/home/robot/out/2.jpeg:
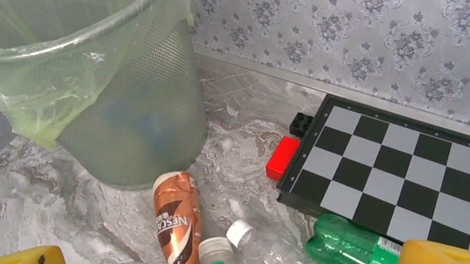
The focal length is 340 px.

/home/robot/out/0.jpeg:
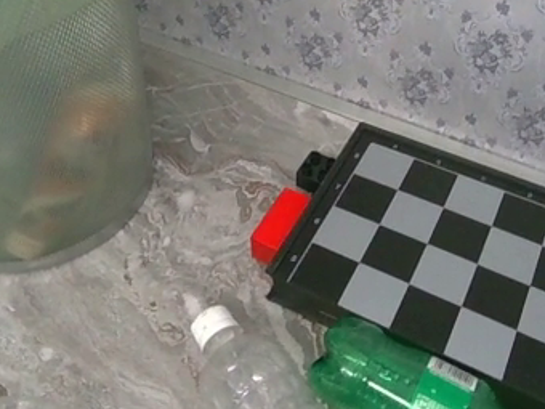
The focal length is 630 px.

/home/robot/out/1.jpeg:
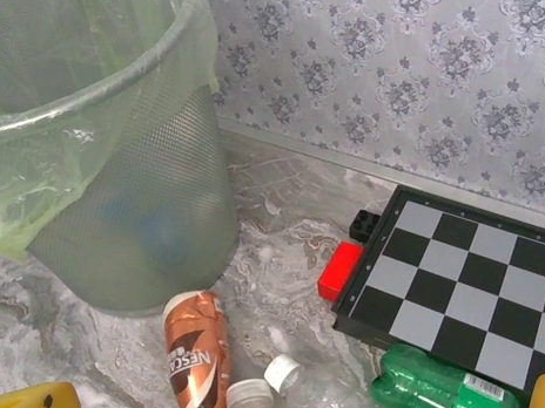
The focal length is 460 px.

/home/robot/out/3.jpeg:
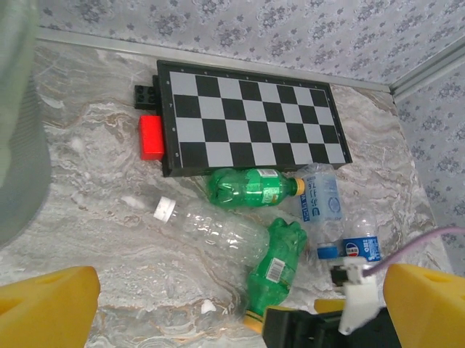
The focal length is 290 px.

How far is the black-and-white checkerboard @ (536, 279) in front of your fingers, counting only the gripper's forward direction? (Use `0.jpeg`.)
30.1 centimeters
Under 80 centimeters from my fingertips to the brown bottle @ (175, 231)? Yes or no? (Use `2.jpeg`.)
yes
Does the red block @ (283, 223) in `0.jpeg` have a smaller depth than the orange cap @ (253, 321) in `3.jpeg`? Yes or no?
no
